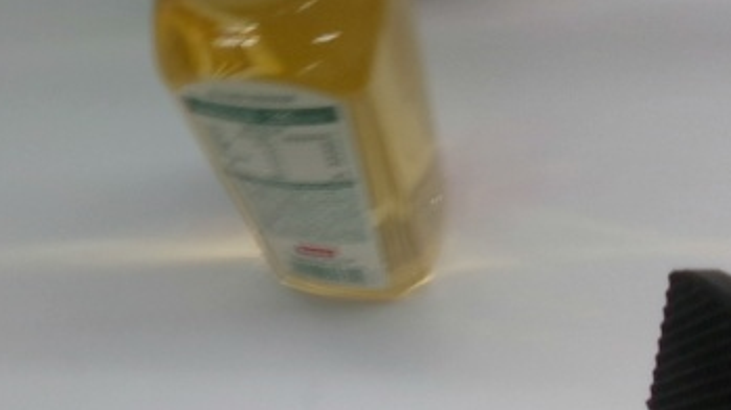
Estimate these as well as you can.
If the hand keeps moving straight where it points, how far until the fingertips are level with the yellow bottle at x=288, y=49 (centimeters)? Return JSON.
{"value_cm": 10.4}
